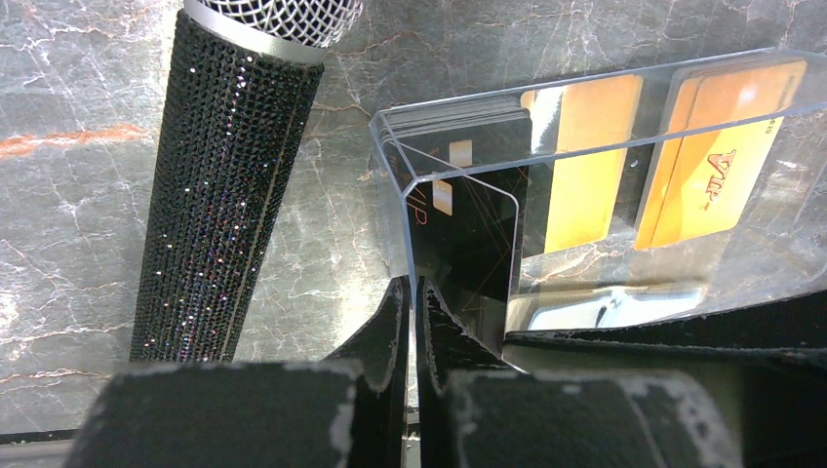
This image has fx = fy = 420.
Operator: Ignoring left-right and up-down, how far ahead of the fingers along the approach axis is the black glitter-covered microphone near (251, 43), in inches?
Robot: 0.8 inches
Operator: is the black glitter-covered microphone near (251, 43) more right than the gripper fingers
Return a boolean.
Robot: False
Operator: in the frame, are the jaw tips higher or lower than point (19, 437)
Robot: Higher
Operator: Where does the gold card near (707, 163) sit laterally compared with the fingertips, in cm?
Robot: 13.7 centimeters right
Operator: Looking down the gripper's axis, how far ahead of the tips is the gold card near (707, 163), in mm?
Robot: 70 millimeters
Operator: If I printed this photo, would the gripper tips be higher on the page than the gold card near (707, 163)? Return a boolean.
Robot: False
